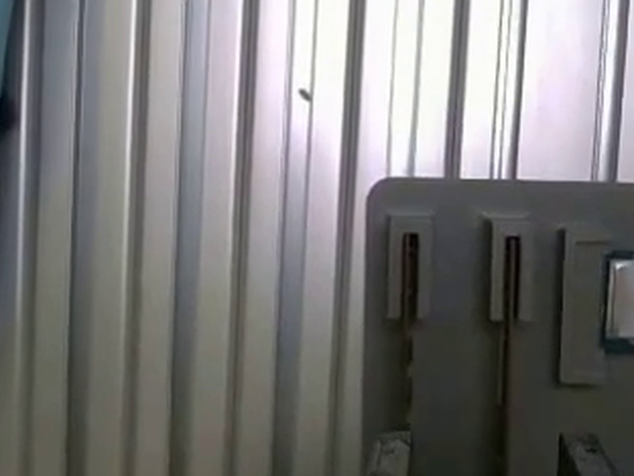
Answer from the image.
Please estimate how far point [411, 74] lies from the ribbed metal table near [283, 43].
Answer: 4.9 cm
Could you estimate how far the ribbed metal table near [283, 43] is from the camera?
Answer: 30.6 cm
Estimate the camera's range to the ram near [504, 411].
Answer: 29.5 cm
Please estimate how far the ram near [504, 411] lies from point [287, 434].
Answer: 8.4 cm
